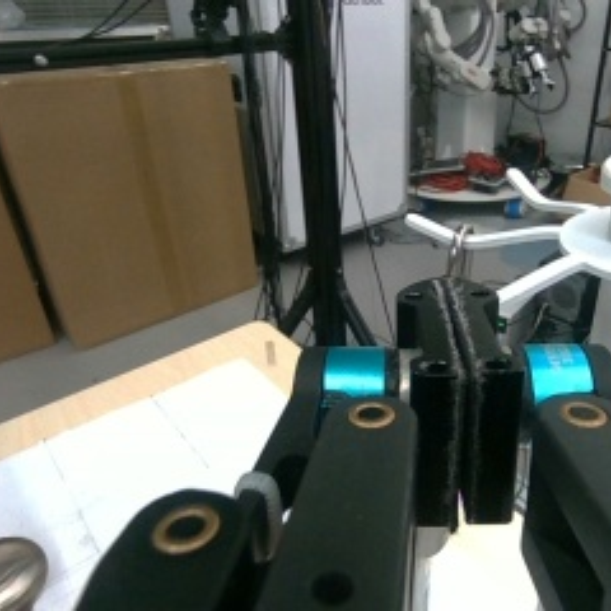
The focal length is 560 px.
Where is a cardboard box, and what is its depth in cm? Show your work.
Position in the image: (115, 133)
Opposite edges: (24, 216), (238, 142)
Apparent size = √((238 - 24)² + (216 - 142)²) = 226 px
Real size ≈ 76.0 cm
Depth = focal length × real size / apparent size = 560 × 76.0 / 226 = 188.3 cm
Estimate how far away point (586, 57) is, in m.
3.177
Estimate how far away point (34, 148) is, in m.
1.666
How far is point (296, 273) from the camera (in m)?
2.463
